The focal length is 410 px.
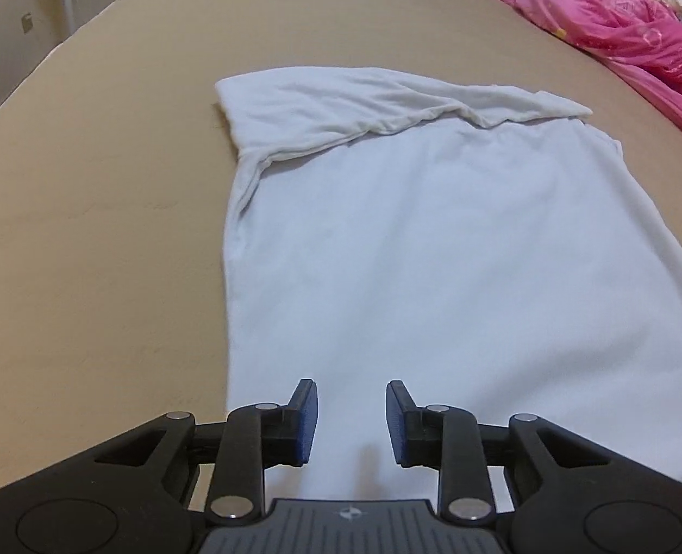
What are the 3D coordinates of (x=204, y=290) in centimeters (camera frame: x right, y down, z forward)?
(-10.0, 1.0, 28.5)

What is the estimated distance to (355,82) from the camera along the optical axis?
418 mm

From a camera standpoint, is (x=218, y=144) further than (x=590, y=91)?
No

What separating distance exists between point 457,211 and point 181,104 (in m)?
0.346

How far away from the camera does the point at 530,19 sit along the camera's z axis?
39.74 inches

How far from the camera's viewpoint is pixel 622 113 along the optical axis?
0.644m

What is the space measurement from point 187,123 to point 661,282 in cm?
55.1

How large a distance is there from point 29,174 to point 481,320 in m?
0.482

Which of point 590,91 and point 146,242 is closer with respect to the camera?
point 146,242

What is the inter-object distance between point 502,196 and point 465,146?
0.074 m

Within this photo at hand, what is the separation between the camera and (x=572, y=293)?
30.2 centimetres

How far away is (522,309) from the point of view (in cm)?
28.7

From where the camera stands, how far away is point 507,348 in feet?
0.873

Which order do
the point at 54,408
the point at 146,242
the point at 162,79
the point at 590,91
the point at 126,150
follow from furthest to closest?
the point at 590,91
the point at 162,79
the point at 126,150
the point at 146,242
the point at 54,408

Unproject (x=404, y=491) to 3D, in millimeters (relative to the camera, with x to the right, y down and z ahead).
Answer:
(35, 122, 205)

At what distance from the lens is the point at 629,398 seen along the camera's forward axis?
25.3 centimetres

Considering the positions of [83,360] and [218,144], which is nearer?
[83,360]

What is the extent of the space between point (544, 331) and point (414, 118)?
0.835 ft

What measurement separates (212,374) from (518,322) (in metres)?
0.220

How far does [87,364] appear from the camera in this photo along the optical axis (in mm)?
239

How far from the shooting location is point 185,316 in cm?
27.1

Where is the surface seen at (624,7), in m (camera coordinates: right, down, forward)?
(0.834, -0.825, 0.781)

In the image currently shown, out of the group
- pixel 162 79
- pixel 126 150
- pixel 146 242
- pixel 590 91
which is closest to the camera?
pixel 146 242
